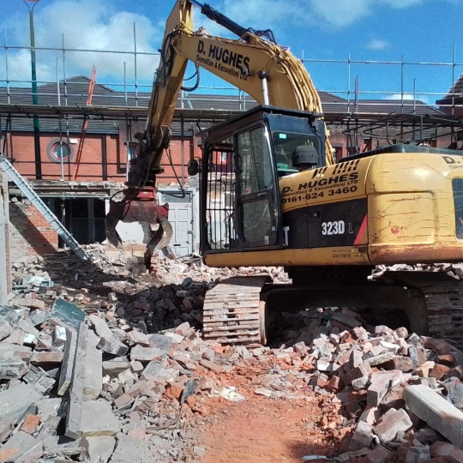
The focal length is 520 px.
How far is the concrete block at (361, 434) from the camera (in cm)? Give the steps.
Edge pixels: (360, 421), (360, 449)
True size: about 18.9 cm
Apparent size = 449 - 421 = 28 px
Depth = focal length * true size / apparent size = 520 * 18.9 / 28 = 351.0 cm
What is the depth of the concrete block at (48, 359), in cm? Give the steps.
Edge pixels: (30, 358), (63, 358)
True size: about 30.0 cm
Apparent size = 63 - 30 = 33 px
Depth = focal length * true size / apparent size = 520 * 30.0 / 33 = 472.7 cm
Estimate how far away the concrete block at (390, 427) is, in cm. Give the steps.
Edge pixels: (376, 435), (408, 414)
True size: about 25.9 cm
Apparent size = sqrt((408 - 376)^2 + (435 - 414)^2) = 38 px
Depth = focal length * true size / apparent size = 520 * 25.9 / 38 = 354.4 cm
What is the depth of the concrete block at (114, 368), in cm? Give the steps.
Edge pixels: (102, 367), (130, 368)
True size: about 26.3 cm
Apparent size = sqrt((130 - 102)^2 + (368 - 367)^2) = 28 px
Depth = focal length * true size / apparent size = 520 * 26.3 / 28 = 488.4 cm
